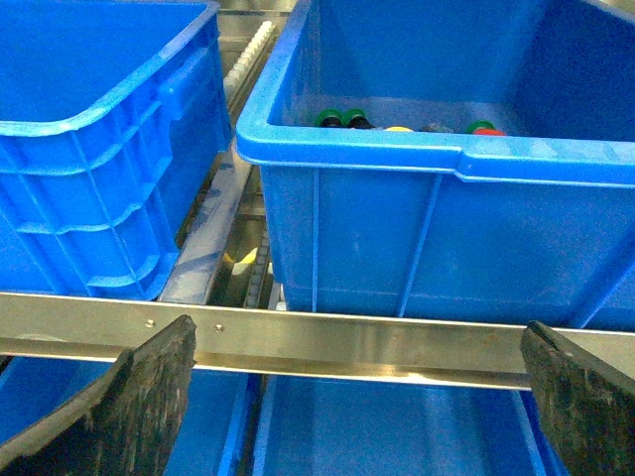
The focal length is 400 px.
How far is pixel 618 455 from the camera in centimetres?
7.2

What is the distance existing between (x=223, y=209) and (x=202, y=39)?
16.7 cm

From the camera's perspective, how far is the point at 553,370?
0.287ft

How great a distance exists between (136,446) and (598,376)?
3.57 inches

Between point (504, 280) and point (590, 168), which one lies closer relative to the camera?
point (590, 168)

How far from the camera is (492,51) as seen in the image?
58.0 cm

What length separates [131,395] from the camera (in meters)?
0.072

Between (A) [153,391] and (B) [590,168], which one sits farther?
(B) [590,168]

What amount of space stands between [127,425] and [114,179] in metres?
0.224

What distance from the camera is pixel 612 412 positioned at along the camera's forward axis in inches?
2.88

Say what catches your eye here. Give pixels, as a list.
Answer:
- yellow button (399, 128)
- red button (489, 131)

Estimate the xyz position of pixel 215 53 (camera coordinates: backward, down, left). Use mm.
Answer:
(-418, -203, 108)

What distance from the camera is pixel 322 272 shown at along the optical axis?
0.911ft

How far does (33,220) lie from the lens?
265 mm

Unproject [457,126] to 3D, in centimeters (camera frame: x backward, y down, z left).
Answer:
(-57.7, -17.2, -20.6)

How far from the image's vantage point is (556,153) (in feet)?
0.621

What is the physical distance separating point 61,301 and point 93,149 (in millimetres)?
123
